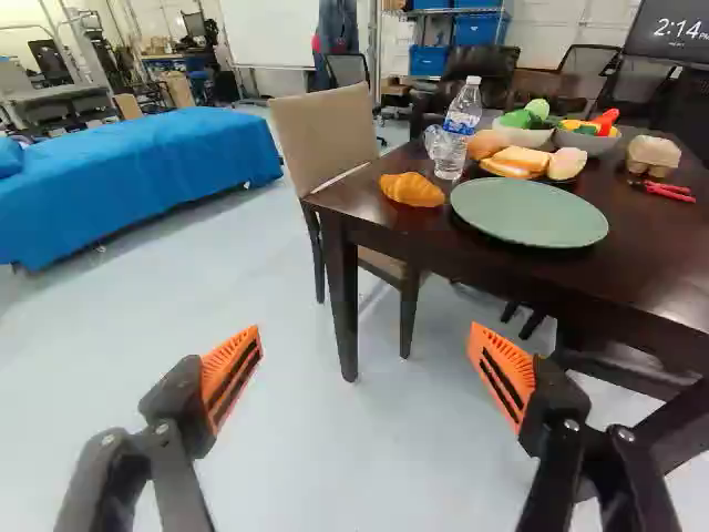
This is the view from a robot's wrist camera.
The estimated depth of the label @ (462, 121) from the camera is 53.7 centimetres.
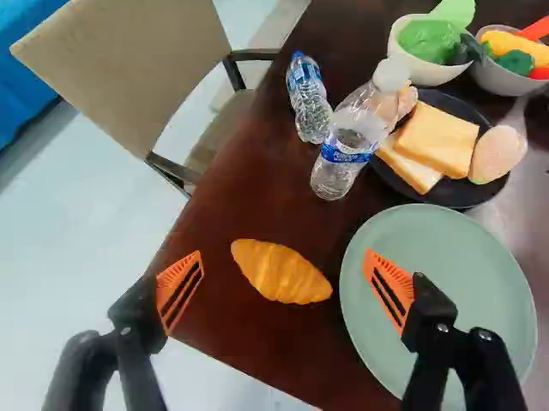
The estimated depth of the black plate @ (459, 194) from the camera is 32.6 centimetres.
